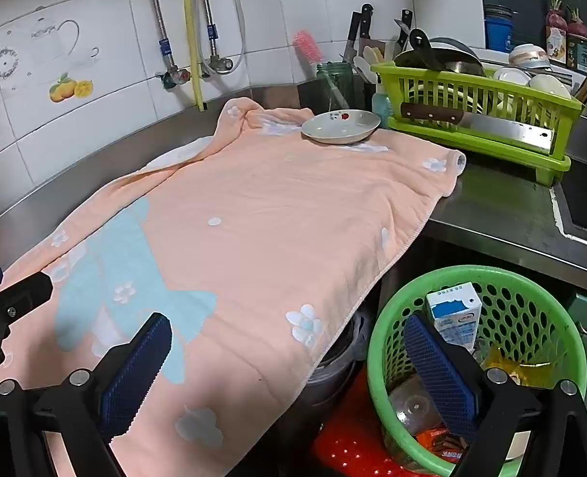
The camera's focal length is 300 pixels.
Prompt: I need to know: is the red crate seen at (364, 469) nearer the camera than the lime dish rack seen at (480, 117) is?
Response: yes

Prompt: what's the real distance the blue-and-white milk carton seen at (455, 315) to the green perforated waste basket seen at (528, 286)
No need to be exact. Tell me briefly.
Response: 118 millimeters

Prompt: Is the surface at (163, 334) set back farther from the camera than the blue-and-white milk carton seen at (455, 315)?
Response: no

Prompt: Give me the direct distance from the red crate seen at (364, 469) to the surface at (162, 49). No need to be exact. Tell me briefly.
Response: Roughly 913 millimeters in a straight line.

